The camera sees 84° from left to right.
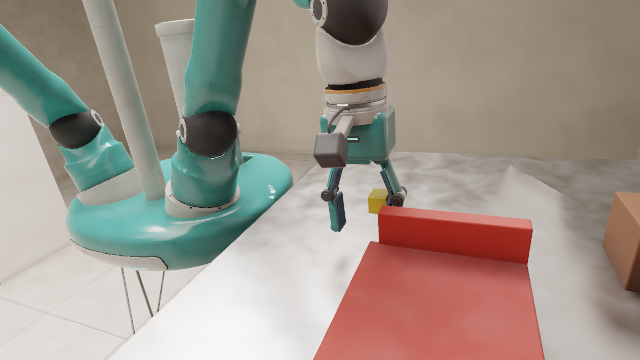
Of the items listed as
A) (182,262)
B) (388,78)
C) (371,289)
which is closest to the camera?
(371,289)

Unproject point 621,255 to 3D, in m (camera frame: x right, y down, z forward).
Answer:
(0.303, 0.076, 0.359)

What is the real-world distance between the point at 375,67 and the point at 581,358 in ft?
0.990

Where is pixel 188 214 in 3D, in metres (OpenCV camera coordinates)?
(-0.264, 0.069, 0.718)

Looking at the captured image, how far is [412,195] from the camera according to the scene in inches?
22.69

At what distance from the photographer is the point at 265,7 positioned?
3.201 meters

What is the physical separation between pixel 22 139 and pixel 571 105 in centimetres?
363.5

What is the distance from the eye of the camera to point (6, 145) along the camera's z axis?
2.009 meters

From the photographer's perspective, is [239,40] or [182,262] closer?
[239,40]

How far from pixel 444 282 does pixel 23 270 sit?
2659 mm

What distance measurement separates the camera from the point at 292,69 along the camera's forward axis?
3340 millimetres

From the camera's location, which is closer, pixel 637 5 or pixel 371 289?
pixel 371 289

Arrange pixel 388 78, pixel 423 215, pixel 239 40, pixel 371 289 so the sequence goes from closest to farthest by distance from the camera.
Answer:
pixel 371 289
pixel 423 215
pixel 239 40
pixel 388 78

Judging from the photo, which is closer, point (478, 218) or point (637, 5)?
point (478, 218)

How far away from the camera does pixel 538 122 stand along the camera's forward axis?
2.747m

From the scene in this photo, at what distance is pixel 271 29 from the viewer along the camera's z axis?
326.2cm

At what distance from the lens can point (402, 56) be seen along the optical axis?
292.9 cm

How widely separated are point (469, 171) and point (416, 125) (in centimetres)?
257.5

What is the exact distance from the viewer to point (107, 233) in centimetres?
71.9

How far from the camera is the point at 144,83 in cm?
409.5

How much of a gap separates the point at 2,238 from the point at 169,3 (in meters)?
2.609

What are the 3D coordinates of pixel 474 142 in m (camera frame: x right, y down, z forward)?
(1.291, -0.313, 2.984)

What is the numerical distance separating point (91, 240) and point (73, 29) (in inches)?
155.32
